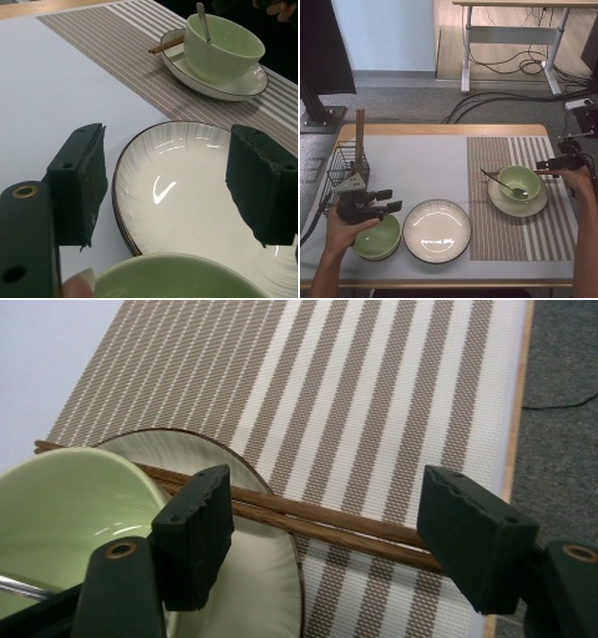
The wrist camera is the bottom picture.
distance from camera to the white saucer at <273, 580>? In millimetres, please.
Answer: The white saucer at <273, 580> sits about 153 mm away.
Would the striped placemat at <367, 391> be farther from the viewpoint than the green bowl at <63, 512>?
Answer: yes
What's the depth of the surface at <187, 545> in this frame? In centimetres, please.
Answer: About 7.5 cm.
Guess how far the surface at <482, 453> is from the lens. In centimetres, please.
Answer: About 16.5 cm from the camera.
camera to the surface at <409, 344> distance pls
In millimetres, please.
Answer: It's about 194 mm away.
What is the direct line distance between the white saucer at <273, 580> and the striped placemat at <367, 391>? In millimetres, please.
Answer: roughly 124 mm
